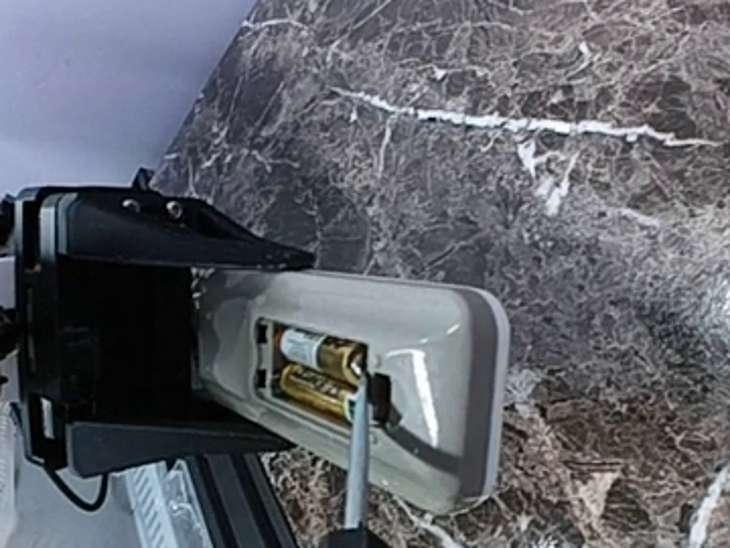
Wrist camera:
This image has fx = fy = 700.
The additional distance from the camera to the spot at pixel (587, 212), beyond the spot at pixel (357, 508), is 13 centimetres.
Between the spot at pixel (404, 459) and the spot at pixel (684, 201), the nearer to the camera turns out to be the spot at pixel (404, 459).
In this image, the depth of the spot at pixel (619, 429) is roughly 21 centimetres.
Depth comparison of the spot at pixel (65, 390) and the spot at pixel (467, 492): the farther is the spot at pixel (65, 390).
